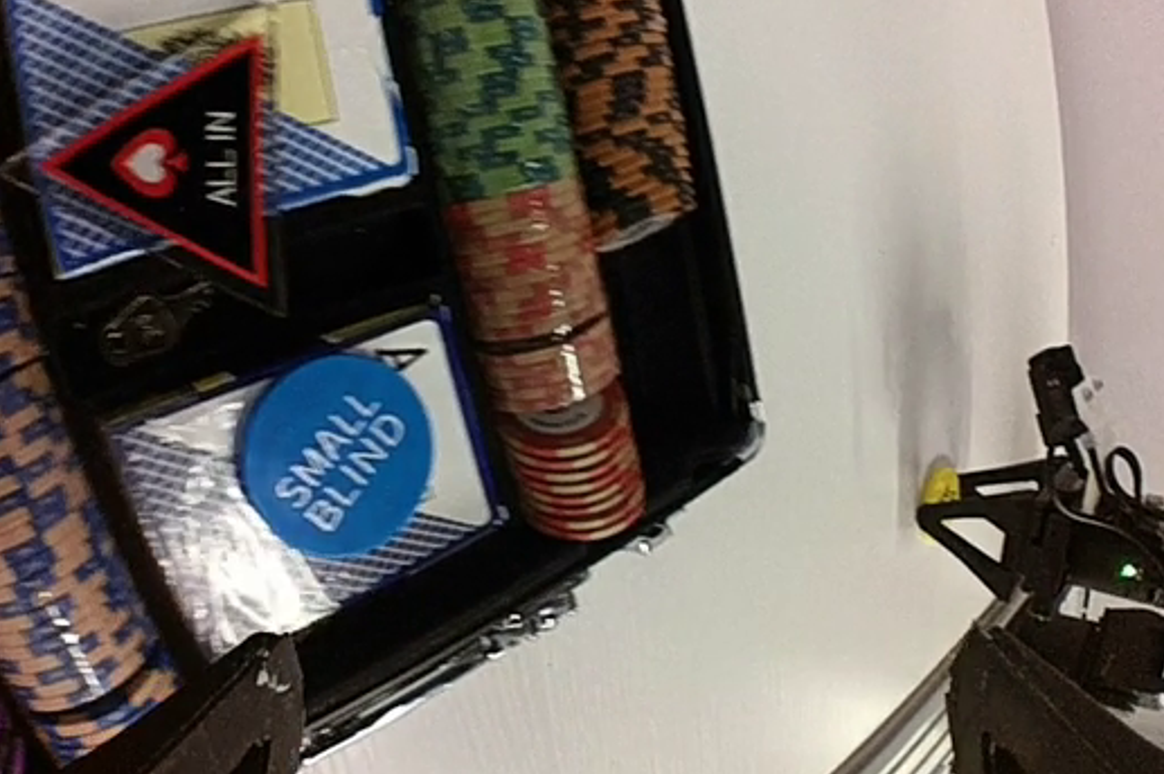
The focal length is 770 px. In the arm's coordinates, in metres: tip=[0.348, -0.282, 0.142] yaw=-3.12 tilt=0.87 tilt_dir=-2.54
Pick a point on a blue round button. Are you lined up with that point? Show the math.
Blue round button: pixel (338, 446)
Where the gripper would land if it went straight down: (324, 516)
Offset right in the image ≈ 0.004 m
Offset up in the image ≈ 0.017 m
Image right, in the arm's axes = (cos(yaw), sin(yaw)) = (cos(-3.12), sin(-3.12)) = (-1.000, -0.022)
Image up, in the arm's axes = (-sin(yaw), cos(yaw)) = (0.022, -1.000)
Move = offset right * image right + offset up * image up = 0.004 * (-1.000, -0.022) + 0.017 * (0.022, -1.000) = (-0.004, -0.017) m
Goal = tip + move = (0.348, -0.282) + (-0.004, -0.017) = (0.344, -0.299) m
Distance to move = sqrt((-0.004)^2 + (-0.017)^2) = 0.017 m
Lined up (within 0.02 m)? 0.017 < 0.02, so yes
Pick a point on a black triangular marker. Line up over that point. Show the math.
Black triangular marker: pixel (172, 165)
Where the gripper would land if it went straight down: (324, 516)
Offset right in the image ≈ -0.035 m
Offset up in the image ≈ 0.079 m
Image right, in the arm's axes = (cos(yaw), sin(yaw)) = (cos(-3.12), sin(-3.12)) = (-1.000, -0.022)
Image up, in the arm's axes = (-sin(yaw), cos(yaw)) = (0.022, -1.000)
Move = offset right * image right + offset up * image up = -0.035 * (-1.000, -0.022) + 0.079 * (0.022, -1.000) = (0.037, -0.078) m
Goal = tip + move = (0.348, -0.282) + (0.037, -0.078) = (0.385, -0.360) m
Distance to move = sqrt(0.037^2 + (-0.078)^2) = 0.086 m
Already lined up (within 0.02 m)? 0.086 >= 0.02, so no
